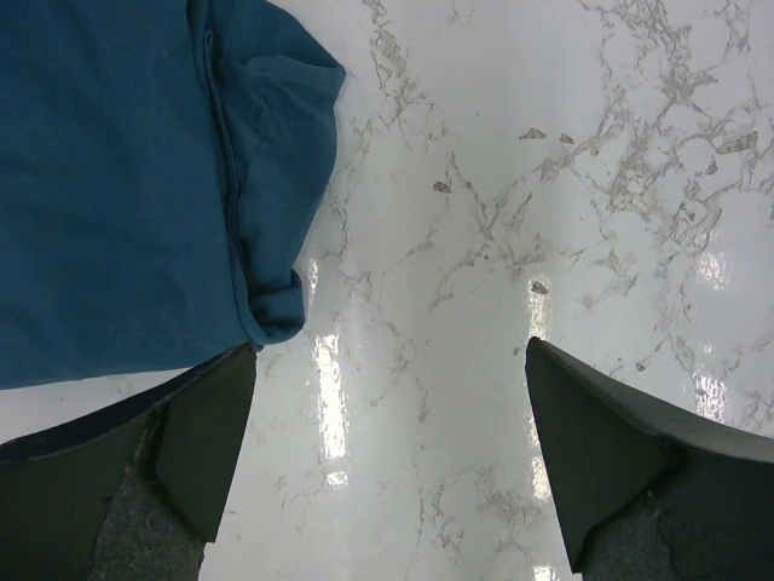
1. From the wrist camera view, is the cloth located at (167,136) on the gripper's left side? Yes or no?
yes
2. Estimate how far from the lens the cloth located at (167,136) is.
23.1 cm
